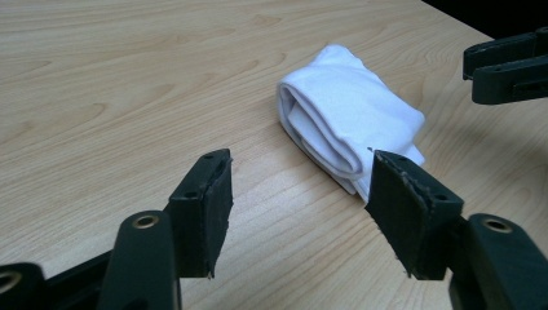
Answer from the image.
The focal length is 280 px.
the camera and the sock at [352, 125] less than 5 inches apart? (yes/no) no
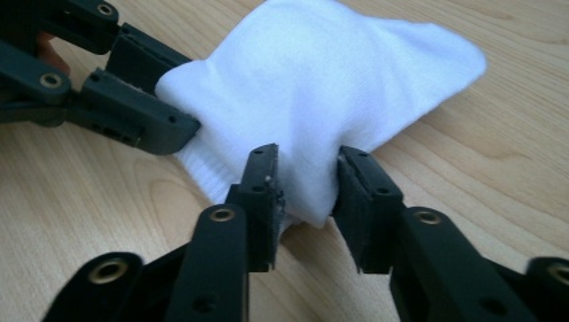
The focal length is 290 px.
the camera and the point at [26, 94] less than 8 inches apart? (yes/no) yes
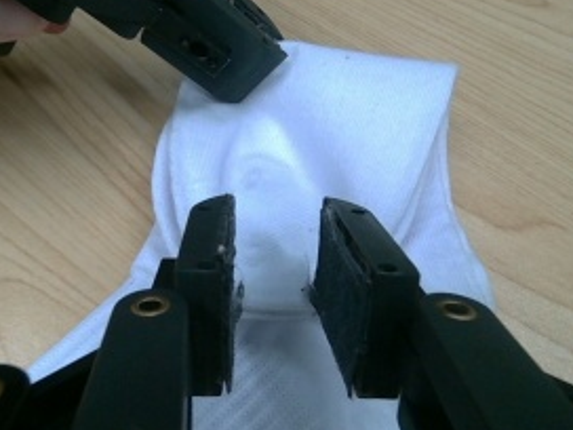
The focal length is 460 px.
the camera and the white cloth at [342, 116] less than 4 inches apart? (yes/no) no
